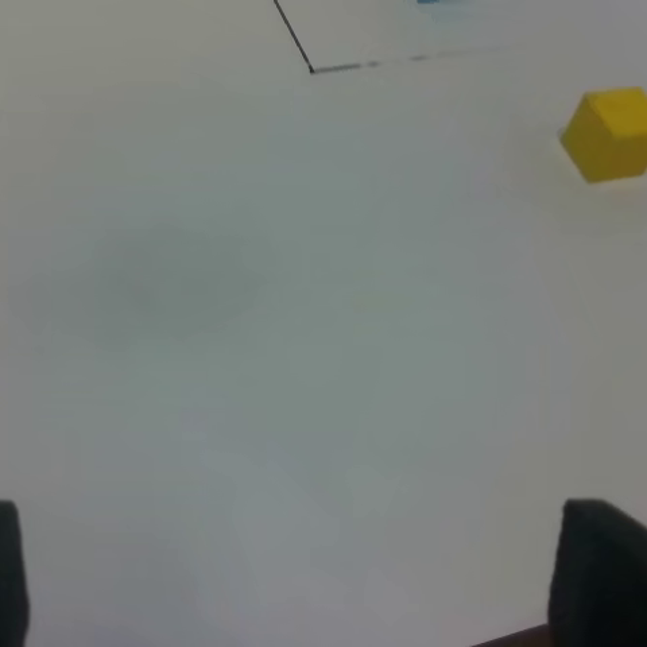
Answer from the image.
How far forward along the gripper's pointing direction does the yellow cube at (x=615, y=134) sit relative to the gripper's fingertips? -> roughly 36.1 centimeters
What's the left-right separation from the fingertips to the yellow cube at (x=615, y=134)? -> 18.8 centimeters right
